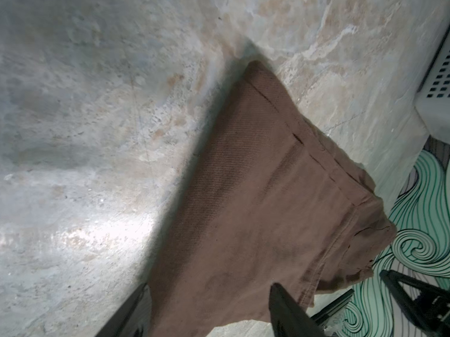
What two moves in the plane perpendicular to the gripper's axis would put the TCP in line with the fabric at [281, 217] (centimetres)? 9 cm right, 5 cm down
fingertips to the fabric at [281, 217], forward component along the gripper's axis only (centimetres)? 12 cm
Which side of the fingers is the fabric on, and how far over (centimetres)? 9 cm right
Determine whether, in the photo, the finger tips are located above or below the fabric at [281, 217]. below
